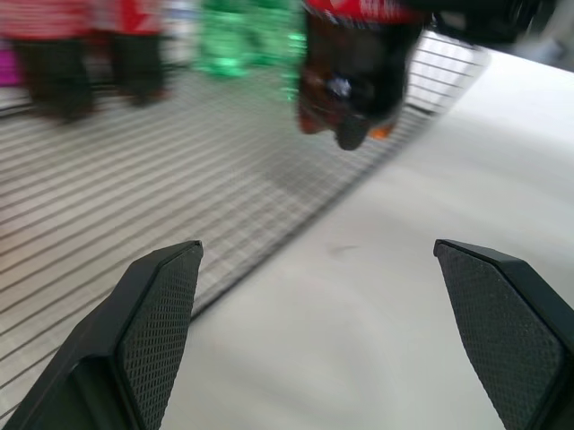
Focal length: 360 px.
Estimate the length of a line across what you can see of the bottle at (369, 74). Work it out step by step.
True size ≈ 5.5 cm
Edges: (301, 69), (406, 78)
Size in the image = √((406 - 301)² + (78 - 69)²) = 105 px
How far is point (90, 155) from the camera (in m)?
0.269
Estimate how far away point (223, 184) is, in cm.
26.5
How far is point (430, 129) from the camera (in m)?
0.372
